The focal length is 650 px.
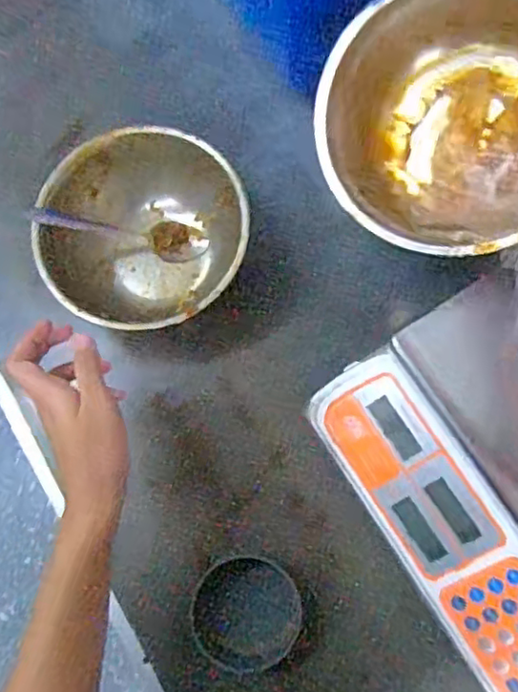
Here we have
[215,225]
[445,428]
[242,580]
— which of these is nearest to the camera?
[445,428]

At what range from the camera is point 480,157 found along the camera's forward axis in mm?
515

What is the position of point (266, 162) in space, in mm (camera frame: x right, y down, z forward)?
(8, -189, 669)

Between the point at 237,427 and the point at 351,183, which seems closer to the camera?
the point at 351,183

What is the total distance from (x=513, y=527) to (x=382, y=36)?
38.0 centimetres

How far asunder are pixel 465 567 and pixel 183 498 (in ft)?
0.802

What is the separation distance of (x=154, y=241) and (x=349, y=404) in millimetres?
253

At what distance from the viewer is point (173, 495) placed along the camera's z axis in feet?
1.920

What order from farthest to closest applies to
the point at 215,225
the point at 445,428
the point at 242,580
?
the point at 215,225, the point at 242,580, the point at 445,428

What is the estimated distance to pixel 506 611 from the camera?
0.497 meters

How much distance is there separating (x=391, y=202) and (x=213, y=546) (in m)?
0.331

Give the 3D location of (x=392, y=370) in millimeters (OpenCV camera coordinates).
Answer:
(109, 20, 529)

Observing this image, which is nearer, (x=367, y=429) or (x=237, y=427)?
(x=367, y=429)

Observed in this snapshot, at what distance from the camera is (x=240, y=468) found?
0.593 meters

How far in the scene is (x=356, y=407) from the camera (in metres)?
0.543

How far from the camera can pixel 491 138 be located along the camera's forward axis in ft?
1.688

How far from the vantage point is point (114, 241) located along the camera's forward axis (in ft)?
2.098

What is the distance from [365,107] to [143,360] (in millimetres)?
297

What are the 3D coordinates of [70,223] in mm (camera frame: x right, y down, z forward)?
(-175, -113, 599)

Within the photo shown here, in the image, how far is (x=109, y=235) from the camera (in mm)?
637

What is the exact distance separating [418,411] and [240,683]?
0.863ft

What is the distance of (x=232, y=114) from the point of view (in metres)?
0.688
